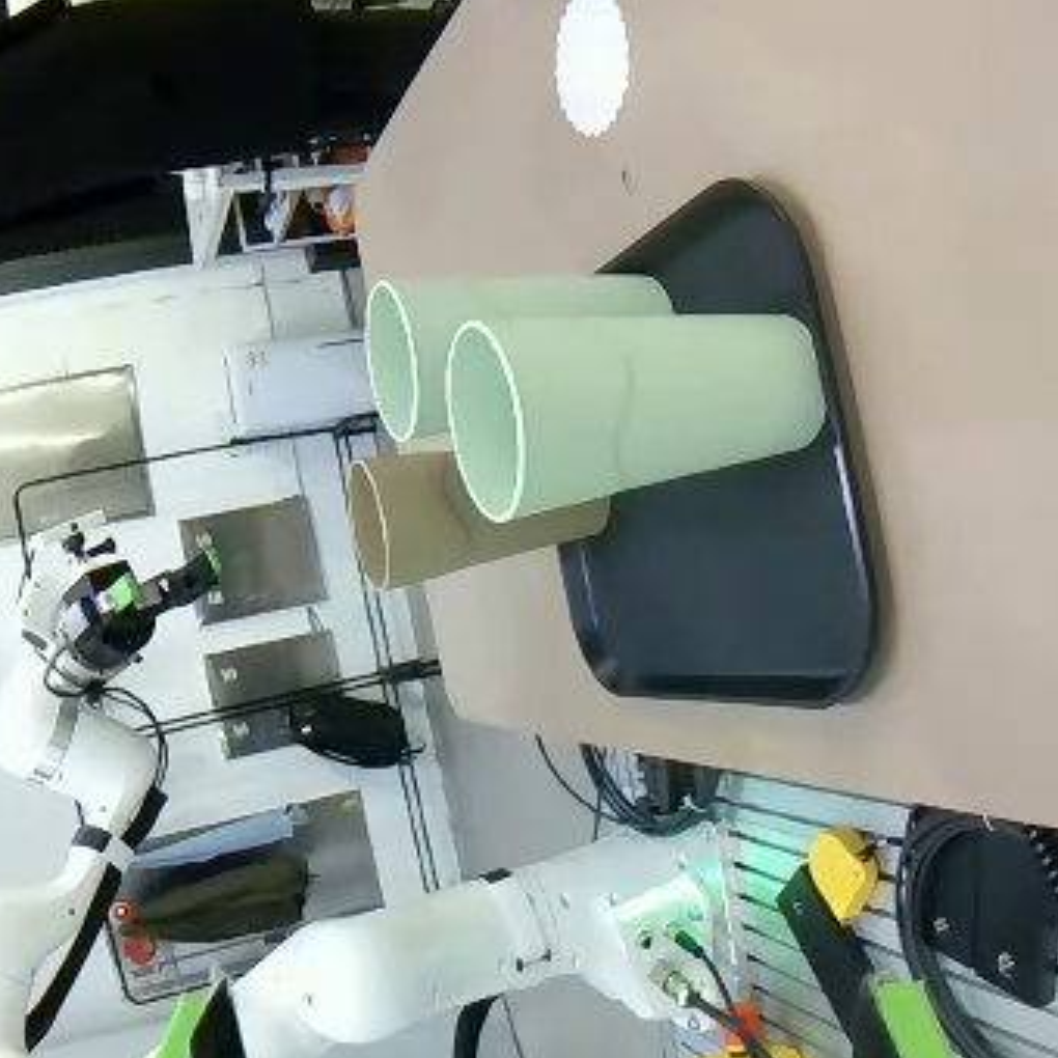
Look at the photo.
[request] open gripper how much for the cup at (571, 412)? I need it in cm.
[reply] 7.2 centimetres.
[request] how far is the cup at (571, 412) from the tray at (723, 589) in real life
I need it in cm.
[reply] 21.8 centimetres.
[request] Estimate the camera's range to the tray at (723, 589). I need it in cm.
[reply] 62.9 centimetres.
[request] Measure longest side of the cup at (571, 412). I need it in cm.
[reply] 16.9 centimetres.
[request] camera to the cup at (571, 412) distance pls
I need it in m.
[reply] 0.439 metres.
